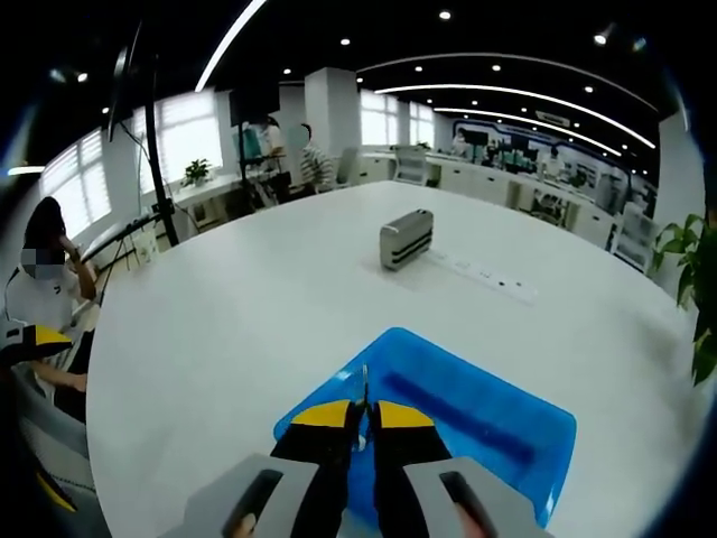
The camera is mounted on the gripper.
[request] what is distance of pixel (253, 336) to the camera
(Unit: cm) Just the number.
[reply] 24.1
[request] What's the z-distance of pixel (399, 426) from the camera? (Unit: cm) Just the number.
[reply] 8.0
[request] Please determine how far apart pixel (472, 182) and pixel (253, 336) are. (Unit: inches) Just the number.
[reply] 100.0
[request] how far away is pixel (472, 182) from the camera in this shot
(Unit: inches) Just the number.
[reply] 83.1
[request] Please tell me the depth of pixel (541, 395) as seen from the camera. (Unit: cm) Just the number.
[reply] 16.1
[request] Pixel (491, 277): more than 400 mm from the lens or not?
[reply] No.
